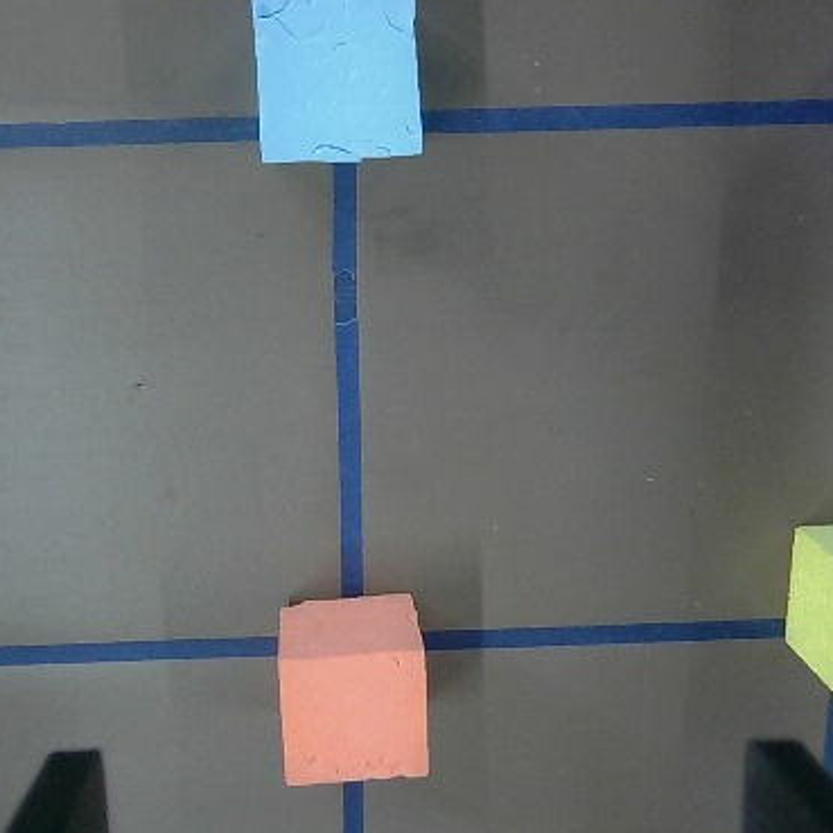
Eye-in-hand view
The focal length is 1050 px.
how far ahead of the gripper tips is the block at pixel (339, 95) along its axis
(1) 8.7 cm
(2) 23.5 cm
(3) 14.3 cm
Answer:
2
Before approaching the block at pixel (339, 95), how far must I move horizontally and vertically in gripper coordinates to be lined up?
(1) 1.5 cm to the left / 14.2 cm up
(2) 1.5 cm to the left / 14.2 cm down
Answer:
1
